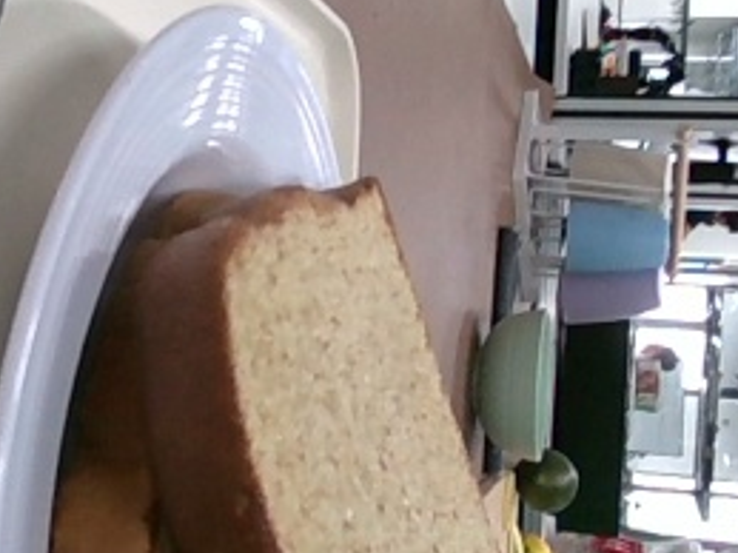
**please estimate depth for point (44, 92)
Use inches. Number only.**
9.1

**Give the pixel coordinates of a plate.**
(78, 289)

